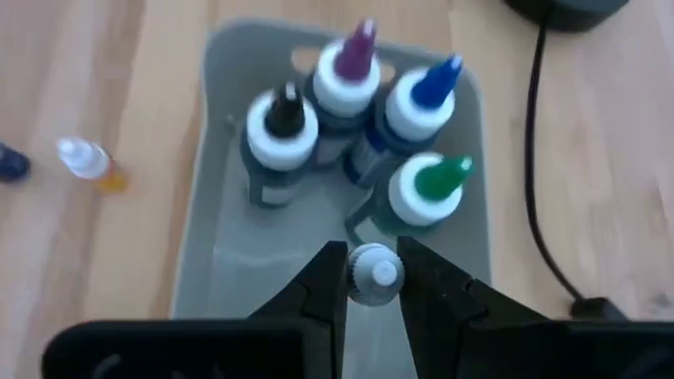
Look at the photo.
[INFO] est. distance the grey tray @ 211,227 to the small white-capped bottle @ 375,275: 125 mm.
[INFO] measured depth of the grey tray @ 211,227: 191 mm.
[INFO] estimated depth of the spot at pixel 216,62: 158 mm.
